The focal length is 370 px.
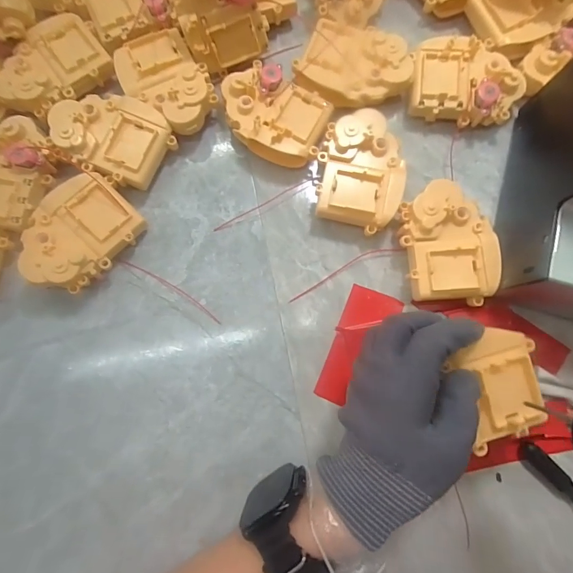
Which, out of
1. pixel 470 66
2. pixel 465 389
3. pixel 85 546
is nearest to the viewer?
pixel 465 389

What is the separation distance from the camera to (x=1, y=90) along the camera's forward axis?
314 millimetres

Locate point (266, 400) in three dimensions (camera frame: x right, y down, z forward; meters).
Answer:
(-0.017, 0.095, 0.311)

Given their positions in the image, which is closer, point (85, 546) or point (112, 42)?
point (85, 546)

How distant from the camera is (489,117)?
33.4cm

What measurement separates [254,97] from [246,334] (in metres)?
0.208

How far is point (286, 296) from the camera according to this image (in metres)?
0.327

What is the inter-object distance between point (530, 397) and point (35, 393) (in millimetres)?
372

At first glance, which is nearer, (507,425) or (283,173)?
(507,425)

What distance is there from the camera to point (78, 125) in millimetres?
308

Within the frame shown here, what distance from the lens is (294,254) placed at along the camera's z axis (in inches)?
13.12

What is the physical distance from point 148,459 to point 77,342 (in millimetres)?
116

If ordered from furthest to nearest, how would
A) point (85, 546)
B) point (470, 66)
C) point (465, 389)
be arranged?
point (470, 66) > point (85, 546) > point (465, 389)

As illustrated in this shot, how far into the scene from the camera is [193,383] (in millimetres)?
311

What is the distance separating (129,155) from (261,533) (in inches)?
11.73

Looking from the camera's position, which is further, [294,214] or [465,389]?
[294,214]

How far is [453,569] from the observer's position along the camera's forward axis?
0.293 m

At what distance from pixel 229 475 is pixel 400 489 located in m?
0.148

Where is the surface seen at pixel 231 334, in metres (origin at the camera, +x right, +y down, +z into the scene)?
(-0.048, 0.041, 0.319)

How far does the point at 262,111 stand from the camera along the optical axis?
0.325m

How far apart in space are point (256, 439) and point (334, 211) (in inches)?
7.84

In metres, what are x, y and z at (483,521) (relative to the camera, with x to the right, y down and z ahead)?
(0.154, 0.184, 0.302)

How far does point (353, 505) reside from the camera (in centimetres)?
21.4
